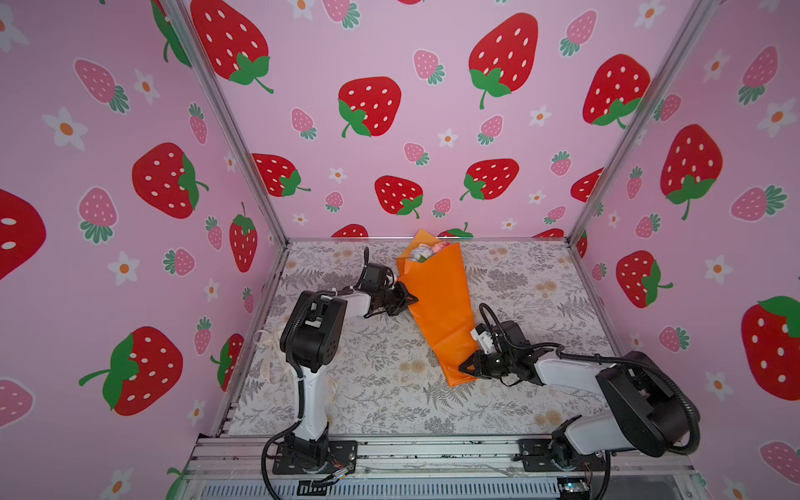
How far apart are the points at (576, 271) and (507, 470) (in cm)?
73.7
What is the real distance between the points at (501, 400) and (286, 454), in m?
0.576
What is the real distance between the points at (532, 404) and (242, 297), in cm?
94.4
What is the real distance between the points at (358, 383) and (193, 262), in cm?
53.5
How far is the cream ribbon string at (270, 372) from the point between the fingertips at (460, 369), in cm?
54.3
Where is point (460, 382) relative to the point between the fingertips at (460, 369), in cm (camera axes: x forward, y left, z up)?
-1.4, 0.2, -3.2
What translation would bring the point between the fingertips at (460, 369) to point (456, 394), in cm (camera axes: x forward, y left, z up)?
-3.0, 1.4, -6.0
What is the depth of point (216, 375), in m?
0.862
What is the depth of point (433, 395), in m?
0.854
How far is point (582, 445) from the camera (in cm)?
61.6
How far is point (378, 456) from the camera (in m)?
0.766
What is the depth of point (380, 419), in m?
0.816
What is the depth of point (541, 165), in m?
1.035
